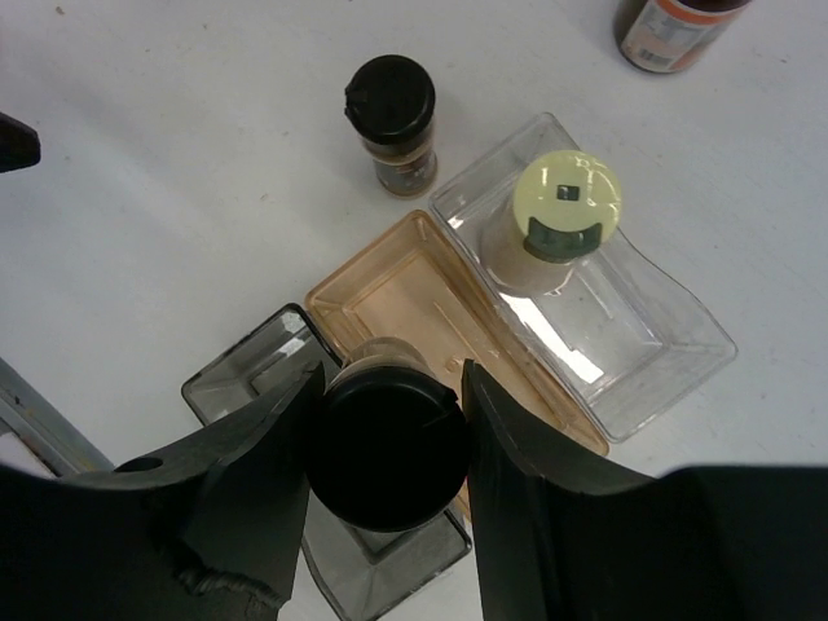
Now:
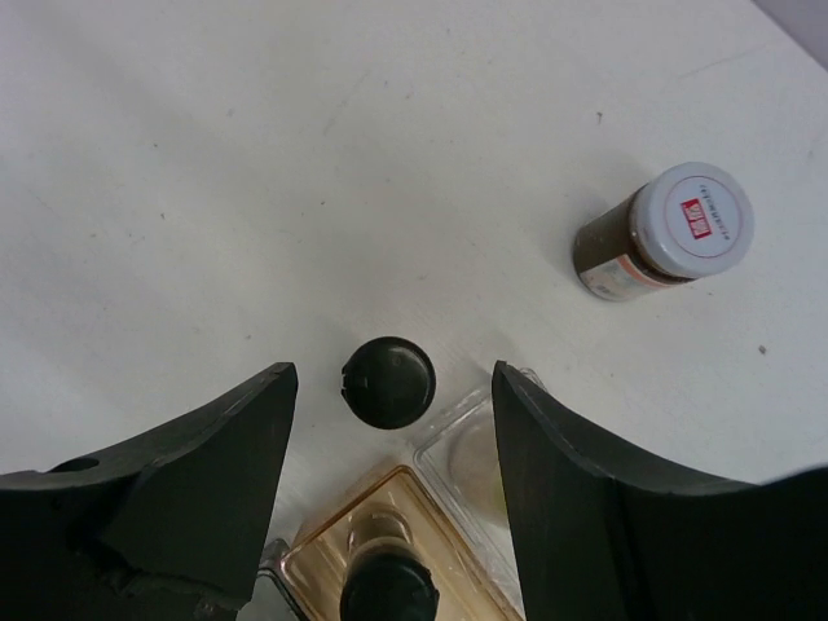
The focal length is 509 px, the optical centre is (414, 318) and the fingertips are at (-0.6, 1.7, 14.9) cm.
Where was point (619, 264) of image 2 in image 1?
[655, 4]
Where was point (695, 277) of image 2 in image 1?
out of view
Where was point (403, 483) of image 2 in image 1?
[418, 233]
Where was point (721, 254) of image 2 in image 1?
out of view
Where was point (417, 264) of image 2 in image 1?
[446, 52]
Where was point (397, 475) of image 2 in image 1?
[412, 222]
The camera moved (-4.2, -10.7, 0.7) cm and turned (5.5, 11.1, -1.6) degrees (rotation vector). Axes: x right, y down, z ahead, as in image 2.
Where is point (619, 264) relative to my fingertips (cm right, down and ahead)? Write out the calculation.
Same point in image 1: (655, 4)
Lens distortion: small
Corrected for the turn = (655, 4) rotated by (-5.5, -11.1, 1.6) degrees = (541, 91)
Parallax in y = 91 - 264 = -173 px
Pixels from centre = 91 - 318 = -227 px
Depth = (focal length * move down - pixels from centre * move ahead) / parallax = (509 * (-10.7) - (-227) * 0.7) / (-173) = (-5446.3 - (-158.9)) / (-173) = -5287.4 / (-173) = 30.6 cm
Right of the camera = (x - centre x) * depth / focal length = (619 - 414) * 30.6 / 509 = 12.3 cm
Down from the camera = (y - centre y) * depth / focal length = (264 - 318) * 30.6 / 509 = -3.2 cm
Offset = (right, down, depth) - fingertips = (12.3, -3.2, 30.6) - (-0.6, 1.7, 14.9) = (12.9, -4.9, 15.7) cm
Would closing now pinch that exact spot? no
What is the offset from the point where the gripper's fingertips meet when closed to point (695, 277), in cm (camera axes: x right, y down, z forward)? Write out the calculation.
Same point in image 1: out of view, so can't triangulate
Estimated depth ≈ 26.6 cm
Right of the camera ≈ 14.9 cm
Down from the camera ≈ -2.2 cm
Offset = (right, down, depth) - fingertips = (14.9, -2.2, 26.6) - (-0.6, 1.7, 14.9) = (15.5, -3.9, 11.7) cm
Would closing now pinch that exact spot? no
